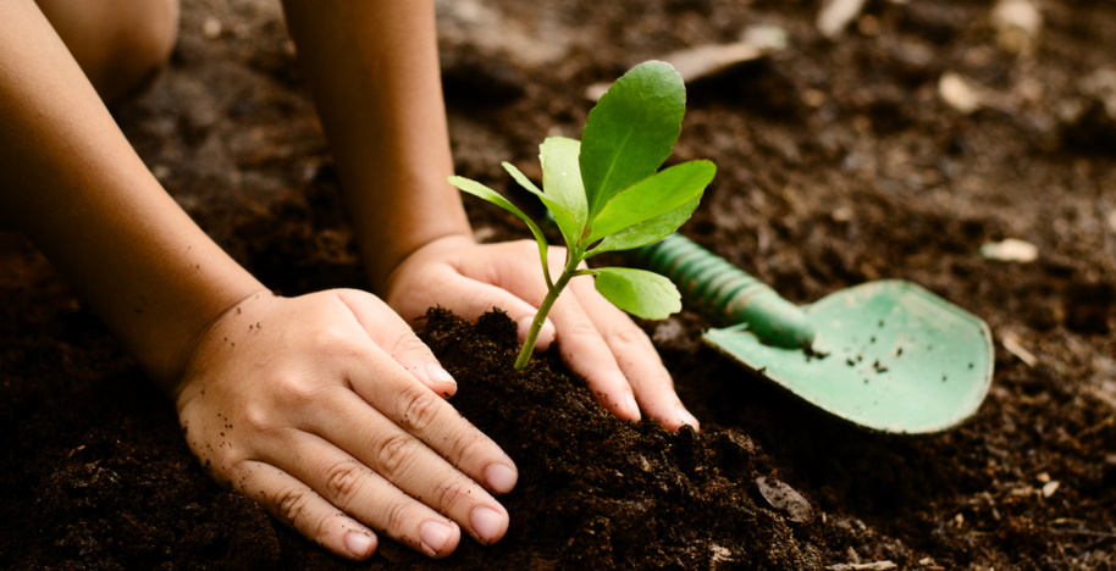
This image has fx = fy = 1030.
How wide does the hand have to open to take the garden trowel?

Roughly 7.2 cm.

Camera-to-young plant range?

Roughly 38.9 cm.

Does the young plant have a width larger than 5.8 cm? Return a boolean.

True

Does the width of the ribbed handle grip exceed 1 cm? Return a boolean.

True

